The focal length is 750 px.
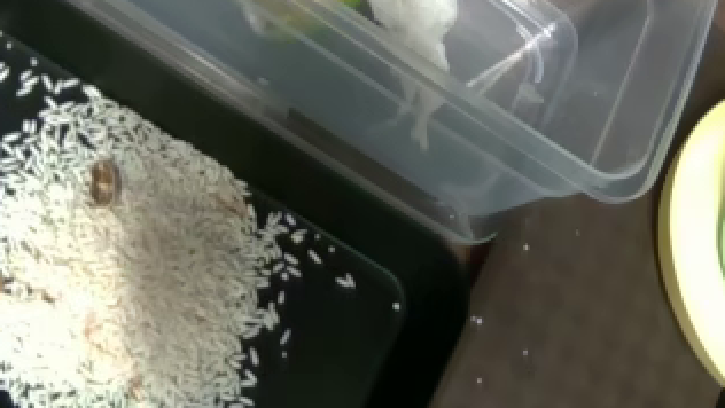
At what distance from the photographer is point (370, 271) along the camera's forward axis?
1.062 ft

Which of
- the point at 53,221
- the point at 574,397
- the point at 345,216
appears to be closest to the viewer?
the point at 53,221

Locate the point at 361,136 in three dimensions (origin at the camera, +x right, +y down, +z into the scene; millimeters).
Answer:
(0, -29, 313)

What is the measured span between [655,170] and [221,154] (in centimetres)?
16.7

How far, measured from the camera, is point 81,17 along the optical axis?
0.287 meters

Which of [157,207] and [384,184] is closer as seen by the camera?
[157,207]

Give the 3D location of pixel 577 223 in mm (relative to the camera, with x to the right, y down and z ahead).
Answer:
(105, 9, 366)

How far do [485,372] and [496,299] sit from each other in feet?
0.109

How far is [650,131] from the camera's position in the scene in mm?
268

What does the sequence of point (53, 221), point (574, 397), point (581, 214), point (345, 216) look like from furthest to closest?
point (581, 214), point (574, 397), point (345, 216), point (53, 221)

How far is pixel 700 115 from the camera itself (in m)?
0.407

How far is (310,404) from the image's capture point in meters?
0.304

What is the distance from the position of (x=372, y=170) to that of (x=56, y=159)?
12.9 cm

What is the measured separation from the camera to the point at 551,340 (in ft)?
1.137

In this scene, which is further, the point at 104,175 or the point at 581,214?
the point at 581,214

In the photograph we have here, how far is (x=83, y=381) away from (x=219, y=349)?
5.0 cm

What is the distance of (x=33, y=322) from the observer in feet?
0.898

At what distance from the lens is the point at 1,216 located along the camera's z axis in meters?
0.277

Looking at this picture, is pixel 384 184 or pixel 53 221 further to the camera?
pixel 384 184

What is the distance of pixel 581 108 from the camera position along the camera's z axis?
0.327 m

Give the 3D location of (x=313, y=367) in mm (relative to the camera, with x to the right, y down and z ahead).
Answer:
(-20, 66, 307)

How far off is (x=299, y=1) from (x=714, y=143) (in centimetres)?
26.5

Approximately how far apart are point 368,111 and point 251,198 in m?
0.063
